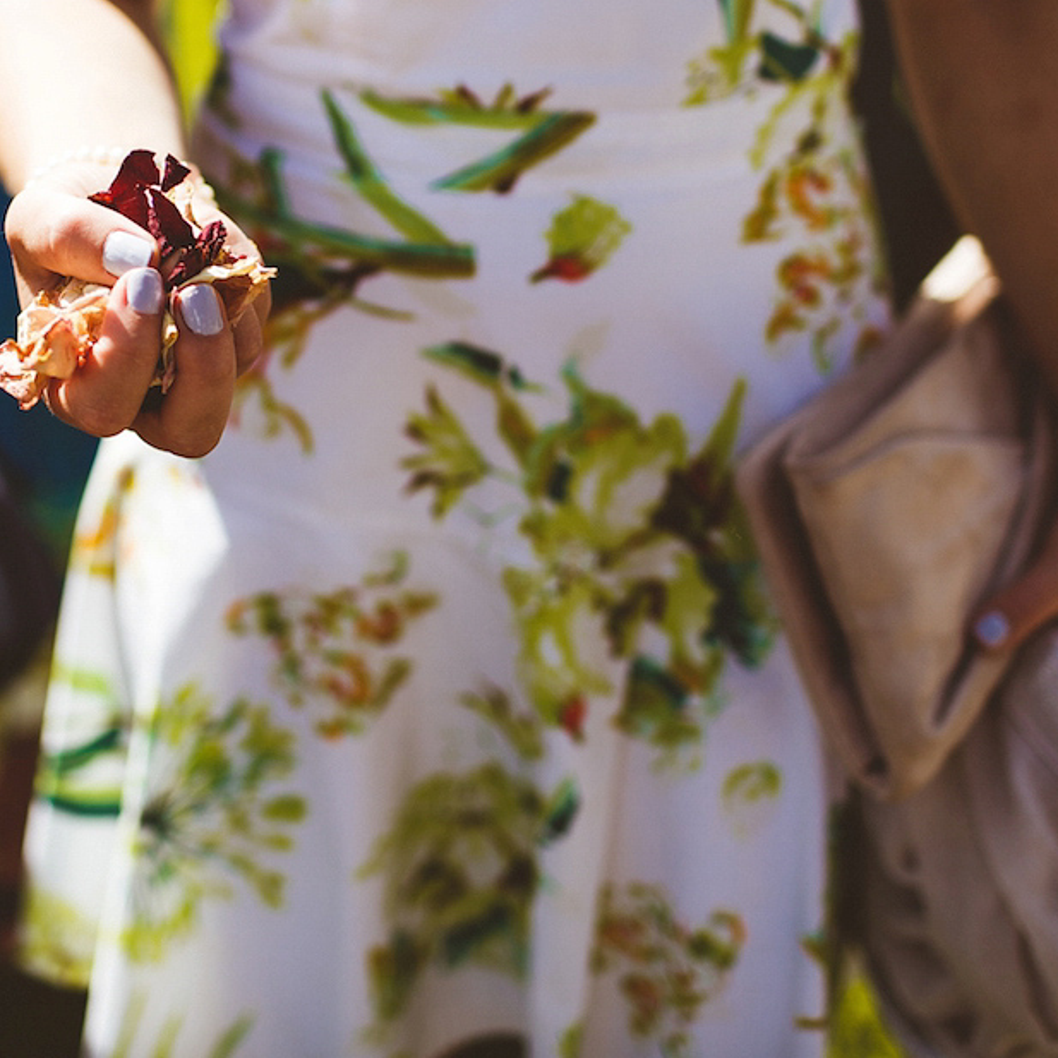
[request] What is the depth value of the beige clutch bag at (902, 523) (cm)? Digits only.
[reply] 76.6
[request] How far is pixel (1024, 237) from me, looking through this camera (cm)? Digits only.
[reply] 80.8
[request] Depth check: which is nearer the camera, pixel (1057, 468) or pixel (50, 110)?
[reply] pixel (50, 110)
